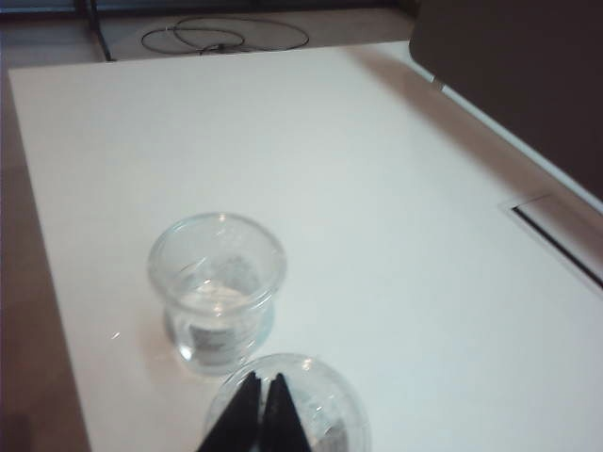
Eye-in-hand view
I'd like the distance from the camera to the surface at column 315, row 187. Roughly 56.9 cm from the viewpoint.
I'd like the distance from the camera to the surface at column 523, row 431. Roughly 37.7 cm from the viewpoint.
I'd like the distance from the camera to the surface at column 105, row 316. Roughly 39.2 cm from the viewpoint.
